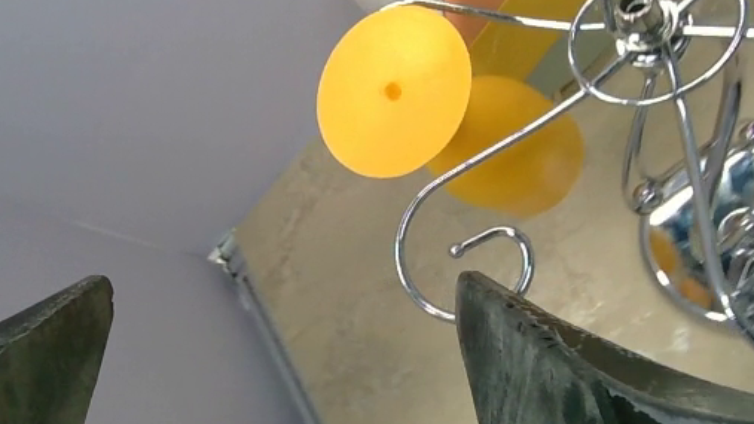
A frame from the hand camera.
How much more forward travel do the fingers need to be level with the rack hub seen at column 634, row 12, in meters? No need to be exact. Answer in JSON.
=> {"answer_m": 0.09}
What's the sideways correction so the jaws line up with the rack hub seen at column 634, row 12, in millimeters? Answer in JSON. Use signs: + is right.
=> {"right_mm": 116}
